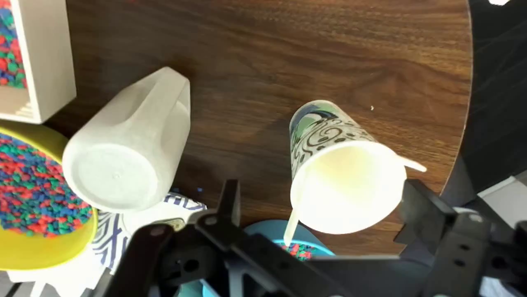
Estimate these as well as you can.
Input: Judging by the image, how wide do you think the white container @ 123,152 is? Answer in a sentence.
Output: That'd be about 8.1 cm.
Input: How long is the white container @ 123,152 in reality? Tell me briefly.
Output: Roughly 12.3 cm.
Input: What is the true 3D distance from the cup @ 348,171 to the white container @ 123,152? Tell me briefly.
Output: Close to 17.2 cm.
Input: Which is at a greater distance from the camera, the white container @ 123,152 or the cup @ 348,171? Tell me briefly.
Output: Probably the cup.
